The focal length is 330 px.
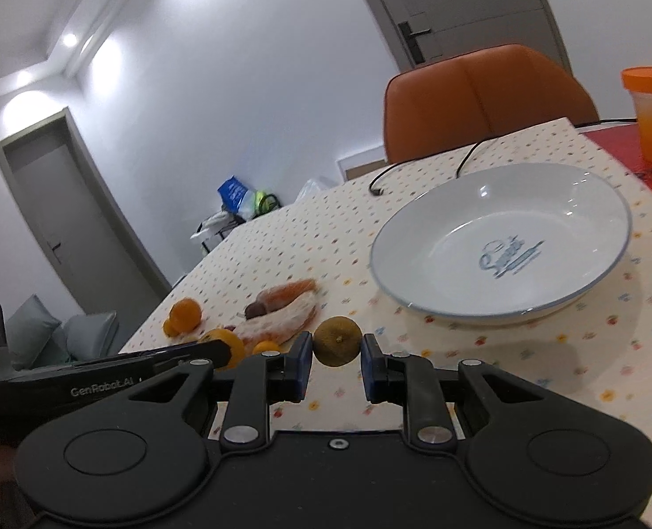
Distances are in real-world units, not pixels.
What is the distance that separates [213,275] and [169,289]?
2534mm

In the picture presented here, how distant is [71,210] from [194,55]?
62.72 inches

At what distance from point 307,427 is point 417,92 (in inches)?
24.83

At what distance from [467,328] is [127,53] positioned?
2692 millimetres

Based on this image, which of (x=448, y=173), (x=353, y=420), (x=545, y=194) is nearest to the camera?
(x=353, y=420)

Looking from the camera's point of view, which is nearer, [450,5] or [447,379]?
[447,379]

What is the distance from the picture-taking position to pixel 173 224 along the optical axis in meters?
2.53

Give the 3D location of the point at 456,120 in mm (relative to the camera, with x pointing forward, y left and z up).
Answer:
(588, -262, 292)

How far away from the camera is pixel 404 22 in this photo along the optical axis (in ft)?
4.14

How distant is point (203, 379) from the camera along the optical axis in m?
0.08

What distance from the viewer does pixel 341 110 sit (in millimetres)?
1647

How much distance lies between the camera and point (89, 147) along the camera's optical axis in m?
2.16

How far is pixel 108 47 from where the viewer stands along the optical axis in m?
1.72

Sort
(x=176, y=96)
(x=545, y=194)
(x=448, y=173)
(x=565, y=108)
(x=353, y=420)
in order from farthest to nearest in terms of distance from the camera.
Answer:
(x=176, y=96)
(x=565, y=108)
(x=448, y=173)
(x=545, y=194)
(x=353, y=420)

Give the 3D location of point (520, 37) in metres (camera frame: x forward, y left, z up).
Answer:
(1.104, -0.928, 1.099)

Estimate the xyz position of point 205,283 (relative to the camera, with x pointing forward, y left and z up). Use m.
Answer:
(0.502, 0.191, -0.031)

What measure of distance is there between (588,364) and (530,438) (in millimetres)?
135

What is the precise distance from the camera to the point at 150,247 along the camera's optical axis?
2657 millimetres

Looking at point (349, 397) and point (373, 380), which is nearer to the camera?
point (373, 380)

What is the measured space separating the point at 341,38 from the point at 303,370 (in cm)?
177.0

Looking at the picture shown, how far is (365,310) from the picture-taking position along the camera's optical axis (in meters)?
0.27

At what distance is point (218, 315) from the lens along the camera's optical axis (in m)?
0.39

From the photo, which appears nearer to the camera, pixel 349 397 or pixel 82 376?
pixel 82 376
